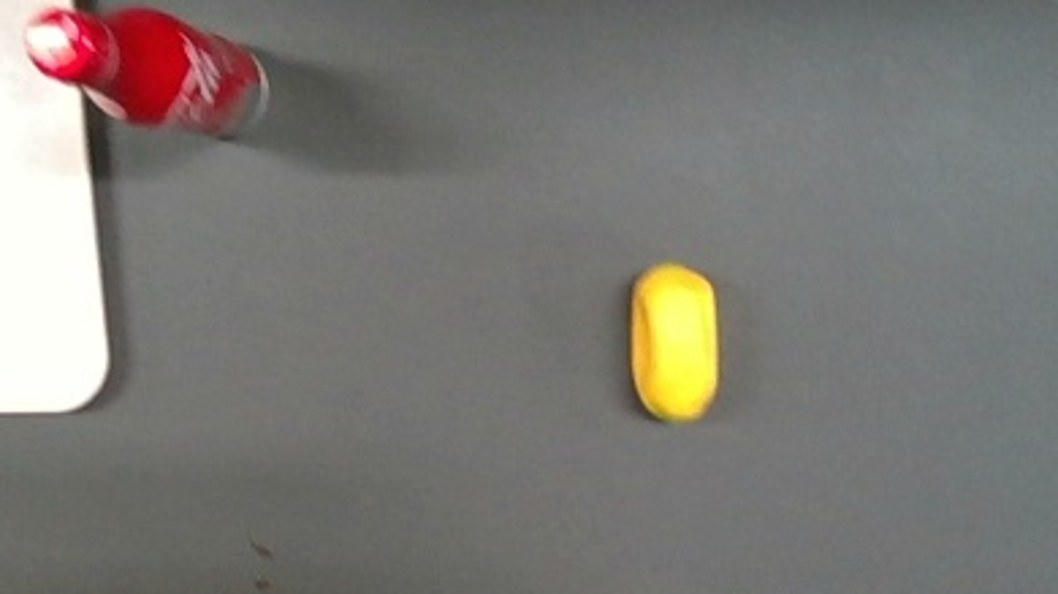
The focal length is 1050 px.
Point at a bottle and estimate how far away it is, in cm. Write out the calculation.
Location: (139, 61)
Endpoints: (127, 121), (163, 13)
Apparent span = sqrt((163 - 127)^2 + (121 - 13)^2) = 114 px
True span: about 5.0 cm
Distance from the camera = focal length * true span / apparent span = 1050 * 5.0 / 114 = 46.1 cm
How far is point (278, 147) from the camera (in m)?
0.574
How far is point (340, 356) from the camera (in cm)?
59.5
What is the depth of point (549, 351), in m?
0.584
